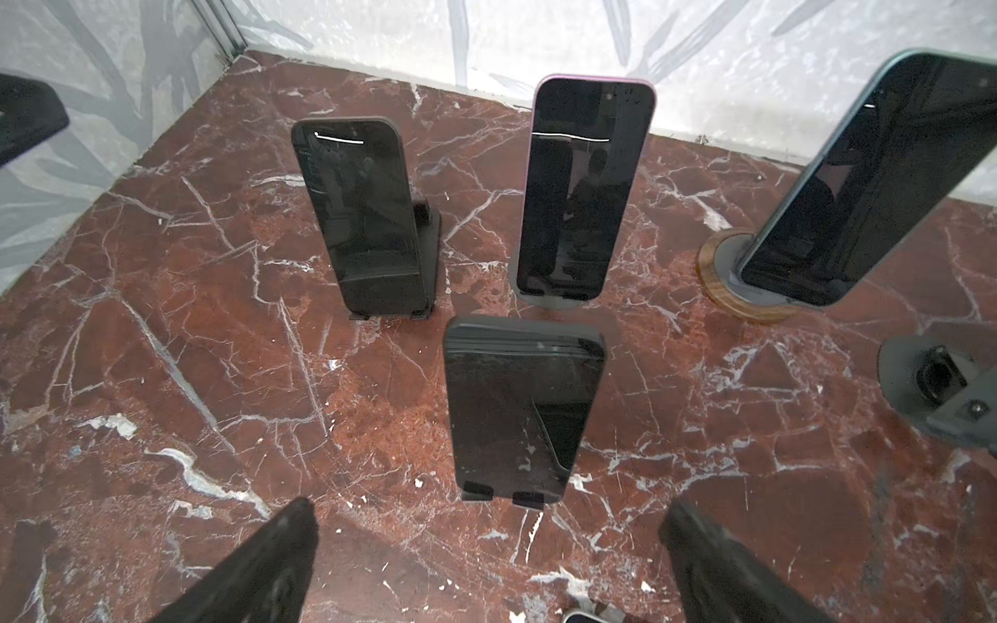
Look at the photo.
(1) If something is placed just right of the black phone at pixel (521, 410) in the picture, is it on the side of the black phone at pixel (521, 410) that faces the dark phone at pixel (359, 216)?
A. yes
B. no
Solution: B
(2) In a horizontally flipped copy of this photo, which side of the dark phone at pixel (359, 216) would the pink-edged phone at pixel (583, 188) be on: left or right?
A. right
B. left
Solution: B
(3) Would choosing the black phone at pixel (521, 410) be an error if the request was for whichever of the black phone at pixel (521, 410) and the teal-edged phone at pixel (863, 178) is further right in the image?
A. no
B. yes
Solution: B
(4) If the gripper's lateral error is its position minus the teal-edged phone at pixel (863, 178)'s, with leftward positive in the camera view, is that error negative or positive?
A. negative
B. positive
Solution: B
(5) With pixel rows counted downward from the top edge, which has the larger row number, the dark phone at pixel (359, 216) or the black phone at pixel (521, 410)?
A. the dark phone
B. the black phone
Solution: B
